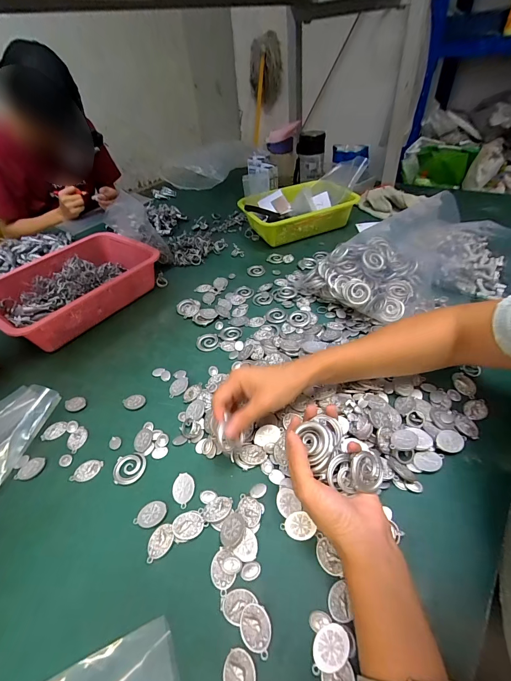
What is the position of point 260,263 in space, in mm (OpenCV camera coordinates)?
(11, -174, 725)

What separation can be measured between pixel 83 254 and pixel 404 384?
72.9cm

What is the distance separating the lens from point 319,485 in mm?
285

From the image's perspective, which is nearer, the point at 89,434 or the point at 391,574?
the point at 391,574

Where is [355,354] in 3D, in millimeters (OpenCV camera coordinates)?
(118, 17, 377)

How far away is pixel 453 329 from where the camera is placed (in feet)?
1.19

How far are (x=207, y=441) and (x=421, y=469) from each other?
250 millimetres

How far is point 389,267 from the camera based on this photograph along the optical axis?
0.54 m

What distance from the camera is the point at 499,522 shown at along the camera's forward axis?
1.064 ft

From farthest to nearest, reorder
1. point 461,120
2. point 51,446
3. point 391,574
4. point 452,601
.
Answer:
point 461,120
point 51,446
point 452,601
point 391,574

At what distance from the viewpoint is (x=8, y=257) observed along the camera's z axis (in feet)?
2.50

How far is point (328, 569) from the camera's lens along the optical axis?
29.9 cm

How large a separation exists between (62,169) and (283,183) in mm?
748

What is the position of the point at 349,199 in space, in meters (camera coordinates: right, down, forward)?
(0.226, -0.339, 0.771)

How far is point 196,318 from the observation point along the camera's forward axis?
59.3cm

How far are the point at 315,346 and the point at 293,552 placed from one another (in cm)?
27.8

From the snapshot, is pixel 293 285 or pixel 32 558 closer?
pixel 32 558

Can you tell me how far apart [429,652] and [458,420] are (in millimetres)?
244

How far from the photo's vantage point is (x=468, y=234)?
612 millimetres

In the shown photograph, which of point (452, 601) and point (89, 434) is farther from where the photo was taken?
point (89, 434)

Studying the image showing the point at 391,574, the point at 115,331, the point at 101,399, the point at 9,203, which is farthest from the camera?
the point at 9,203

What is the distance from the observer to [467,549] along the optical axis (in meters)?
0.31

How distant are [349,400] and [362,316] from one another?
7.53 inches
